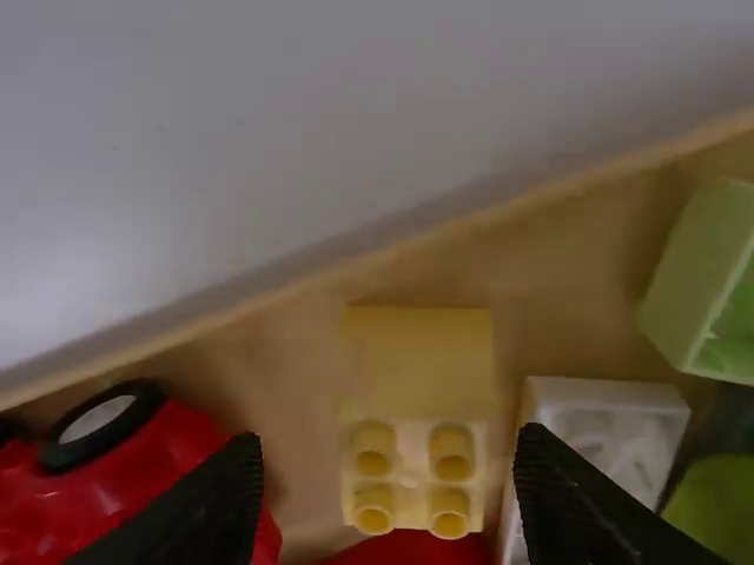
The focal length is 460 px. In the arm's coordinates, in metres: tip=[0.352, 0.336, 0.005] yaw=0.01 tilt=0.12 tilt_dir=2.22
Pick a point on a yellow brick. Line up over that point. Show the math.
Yellow brick: pixel (418, 366)
Going straight down, the gripper lands at: (390, 439)
Gap right in the image ≈ 0.006 m
Gap up in the image ≈ 0.015 m
Image right, in the arm's axes = (cos(yaw), sin(yaw)) = (cos(0.01), sin(0.01)) = (1.000, 0.010)
Image up, in the arm's axes = (-sin(yaw), cos(yaw)) = (-0.010, 1.000)
Move = gap right * image right + gap up * image up = 0.006 * (1.000, 0.010) + 0.015 * (-0.010, 1.000) = (0.006, 0.015) m
Target = tip + move = (0.352, 0.336) + (0.006, 0.015) = (0.358, 0.351) m
Distance to move = sqrt(0.006^2 + 0.015^2) = 0.016 m
Lined up already (within 0.02 m)? 0.016 < 0.02, so yes
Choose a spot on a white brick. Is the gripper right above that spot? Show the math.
White brick: pixel (607, 437)
Going straight down, the gripper lands at: (390, 439)
Gap right in the image ≈ 0.049 m
Gap up in the image ≈ -0.003 m
Image right, in the arm's axes = (cos(yaw), sin(yaw)) = (cos(0.01), sin(0.01)) = (1.000, 0.010)
Image up, in the arm's axes = (-sin(yaw), cos(yaw)) = (-0.010, 1.000)
Move = gap right * image right + gap up * image up = 0.049 * (1.000, 0.010) + (-0.003) * (-0.010, 1.000) = (0.049, -0.003) m
Target = tip + move = (0.352, 0.336) + (0.049, -0.003) = (0.401, 0.333) m
Distance to move = sqrt(0.049^2 + (-0.003)^2) = 0.049 m
Lined up (within 0.02 m)? 0.049 >= 0.02, so no
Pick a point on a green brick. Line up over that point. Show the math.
Green brick: pixel (707, 277)
Going straight down, the gripper lands at: (390, 439)
Gap right in the image ≈ 0.057 m
Gap up in the image ≈ 0.038 m
Image right, in the arm's axes = (cos(yaw), sin(yaw)) = (cos(0.01), sin(0.01)) = (1.000, 0.010)
Image up, in the arm's axes = (-sin(yaw), cos(yaw)) = (-0.010, 1.000)
Move = gap right * image right + gap up * image up = 0.057 * (1.000, 0.010) + 0.038 * (-0.010, 1.000) = (0.057, 0.039) m
Target = tip + move = (0.352, 0.336) + (0.057, 0.039) = (0.409, 0.375) m
Distance to move = sqrt(0.057^2 + 0.039^2) = 0.069 m
Lined up already (within 0.02 m)? 0.069 >= 0.02, so no
